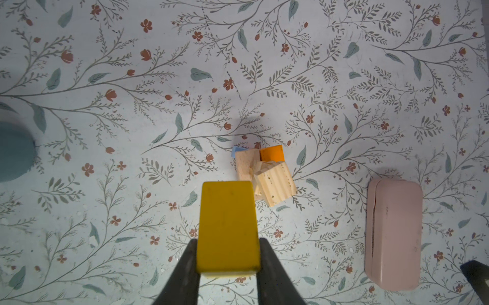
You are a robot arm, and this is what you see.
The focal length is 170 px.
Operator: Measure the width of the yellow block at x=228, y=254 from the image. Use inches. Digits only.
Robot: 1.1
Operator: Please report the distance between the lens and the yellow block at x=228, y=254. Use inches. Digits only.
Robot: 3.1
